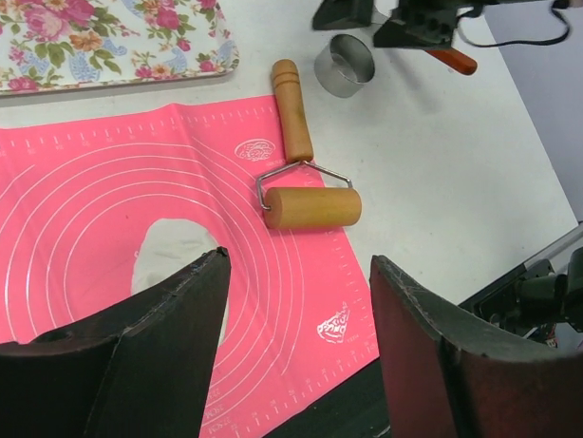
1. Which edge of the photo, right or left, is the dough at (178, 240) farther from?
Right
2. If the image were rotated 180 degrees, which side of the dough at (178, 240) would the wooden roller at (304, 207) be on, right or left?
Left
